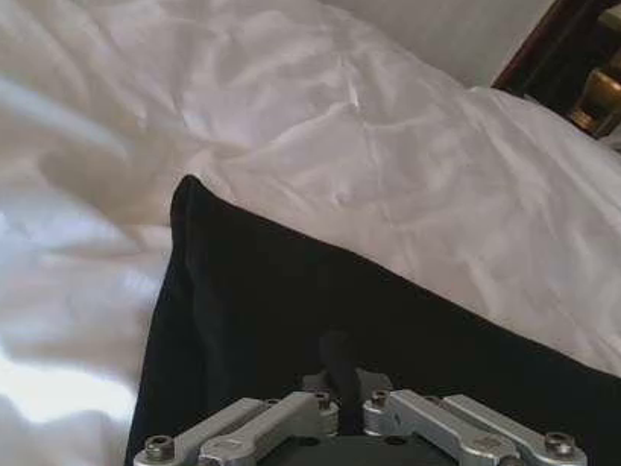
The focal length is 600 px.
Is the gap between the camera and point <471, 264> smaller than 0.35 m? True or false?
false
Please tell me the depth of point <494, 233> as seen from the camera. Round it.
0.68 m
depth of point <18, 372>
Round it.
0.23 m
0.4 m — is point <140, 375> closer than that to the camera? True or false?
true
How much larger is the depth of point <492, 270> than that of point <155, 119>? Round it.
0.12 m
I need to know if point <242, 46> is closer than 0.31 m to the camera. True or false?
false
